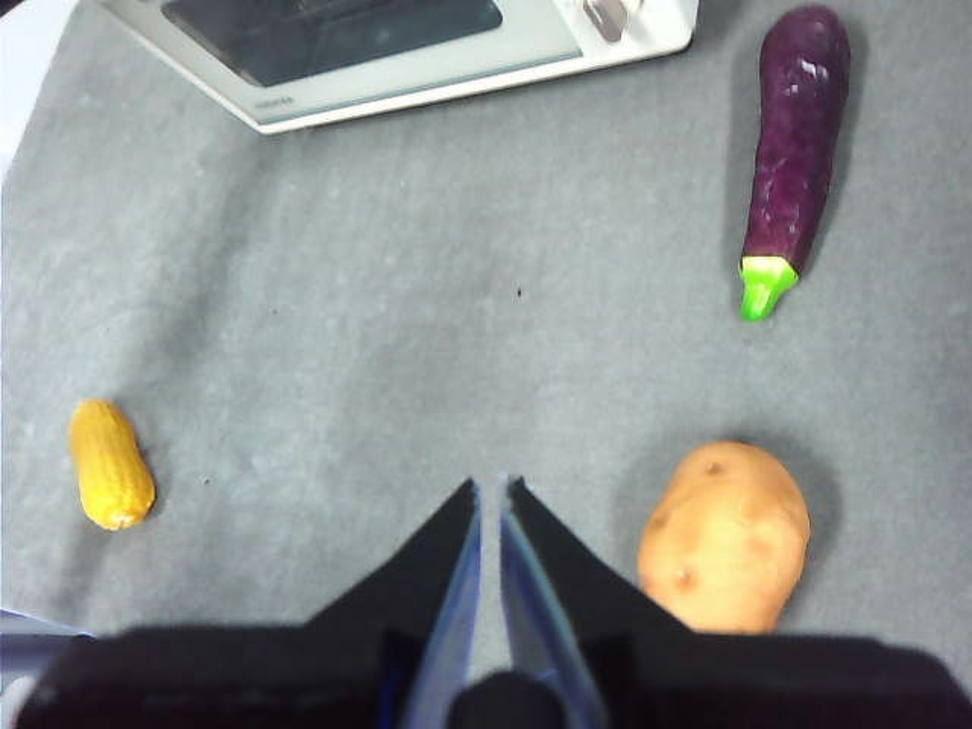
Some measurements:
left or right from the fingertips to the potato:
right
fingers-to-potato vertical offset, tool frame (cm; positive means down):
9.1
the potato camera distance (cm):
27.3
